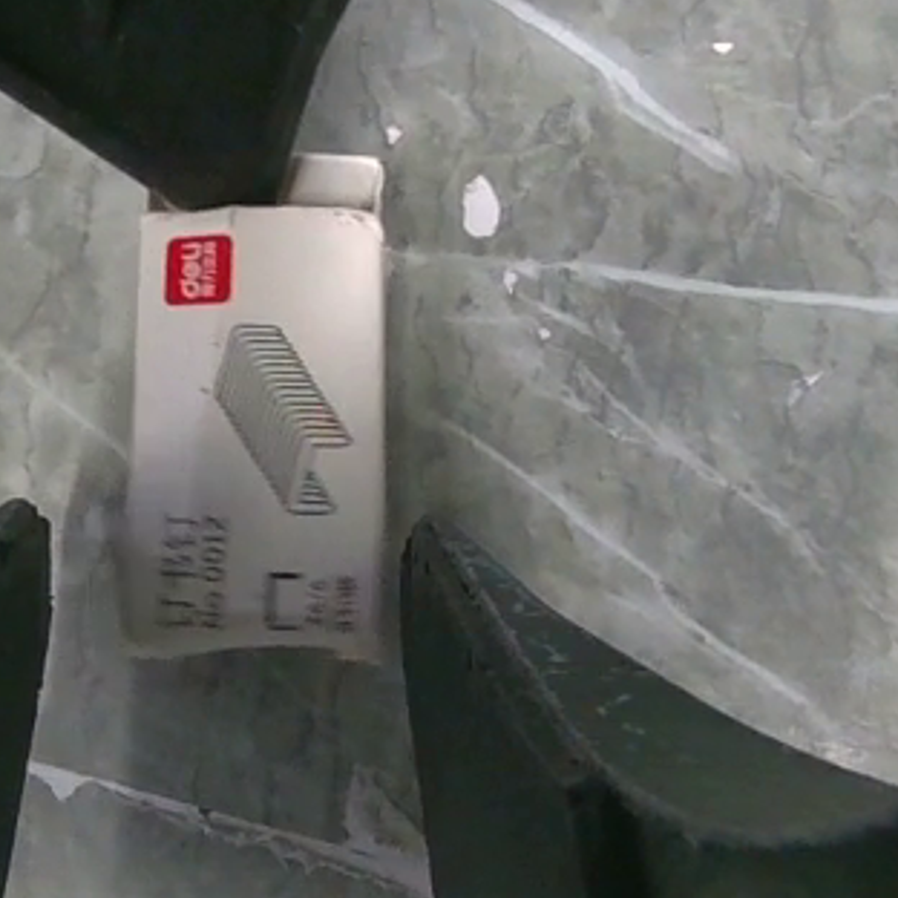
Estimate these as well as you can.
Q1. Longest visible extent of the white staple box? (in centimetres)
A1. Roughly 5.1 centimeters at its longest.

Q2. Determine the physical width of the white staple box. (in centimetres)
A2. Best guess: 2.9 centimeters.

